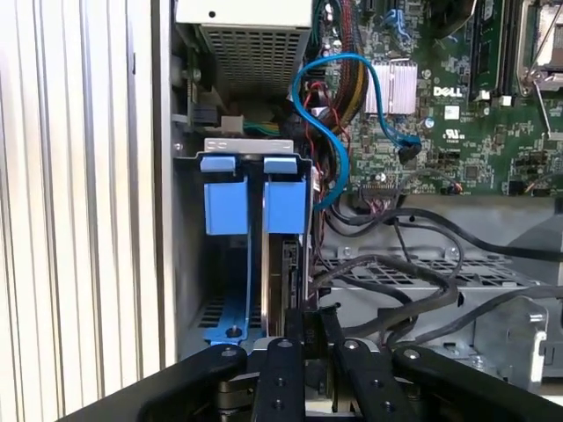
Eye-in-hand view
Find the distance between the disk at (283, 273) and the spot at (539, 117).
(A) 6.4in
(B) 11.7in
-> (B) 11.7in
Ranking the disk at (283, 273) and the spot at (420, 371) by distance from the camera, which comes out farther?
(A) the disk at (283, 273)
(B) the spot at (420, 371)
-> (A) the disk at (283, 273)
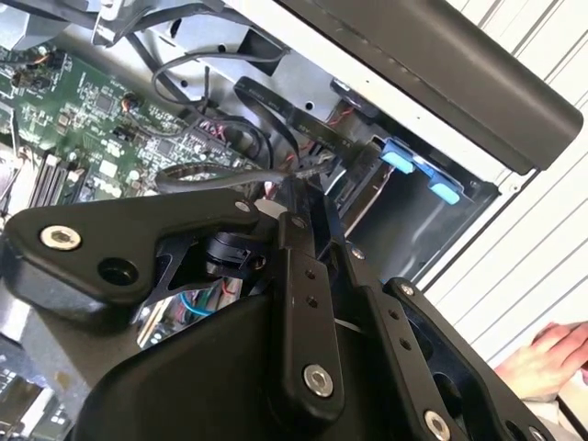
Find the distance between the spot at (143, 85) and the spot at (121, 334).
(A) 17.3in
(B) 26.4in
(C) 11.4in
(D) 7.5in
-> (C) 11.4in
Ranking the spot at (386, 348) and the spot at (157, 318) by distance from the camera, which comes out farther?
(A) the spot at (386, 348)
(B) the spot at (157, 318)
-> (B) the spot at (157, 318)
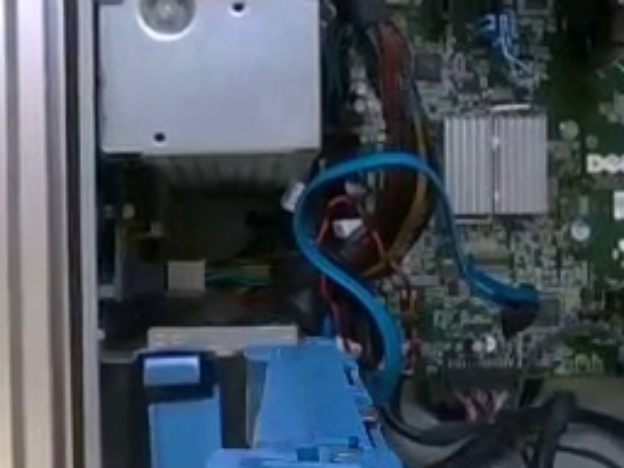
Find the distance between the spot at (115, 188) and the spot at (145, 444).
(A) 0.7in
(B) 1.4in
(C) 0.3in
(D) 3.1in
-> (D) 3.1in
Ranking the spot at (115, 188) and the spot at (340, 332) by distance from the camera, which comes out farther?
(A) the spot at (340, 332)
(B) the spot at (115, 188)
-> (A) the spot at (340, 332)
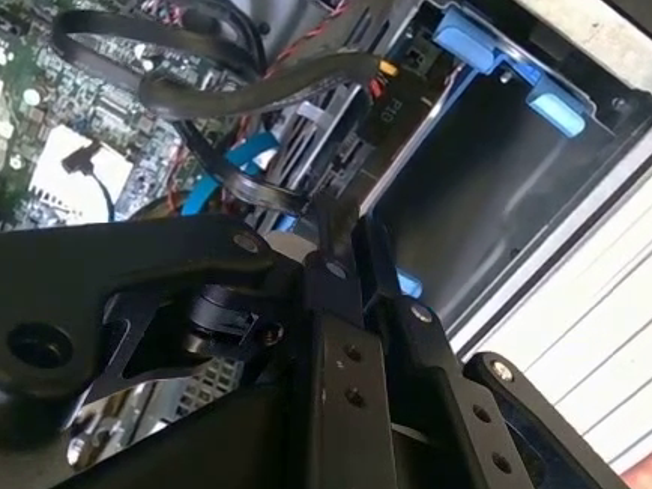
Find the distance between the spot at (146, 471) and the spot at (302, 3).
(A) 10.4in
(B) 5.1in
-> (A) 10.4in
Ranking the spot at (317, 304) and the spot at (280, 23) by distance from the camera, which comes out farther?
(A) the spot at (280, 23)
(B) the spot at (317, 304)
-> (A) the spot at (280, 23)
